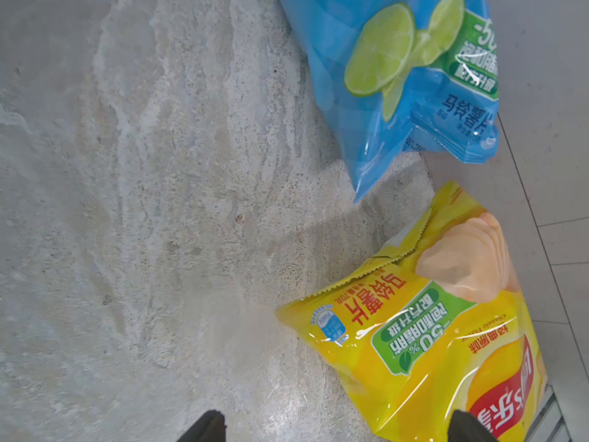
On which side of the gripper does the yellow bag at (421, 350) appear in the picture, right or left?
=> right
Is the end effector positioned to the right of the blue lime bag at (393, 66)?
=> No
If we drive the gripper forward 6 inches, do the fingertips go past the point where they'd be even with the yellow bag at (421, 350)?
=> Yes
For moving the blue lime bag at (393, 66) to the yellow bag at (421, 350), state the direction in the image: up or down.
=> down
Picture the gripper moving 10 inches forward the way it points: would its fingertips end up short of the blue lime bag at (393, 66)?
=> No
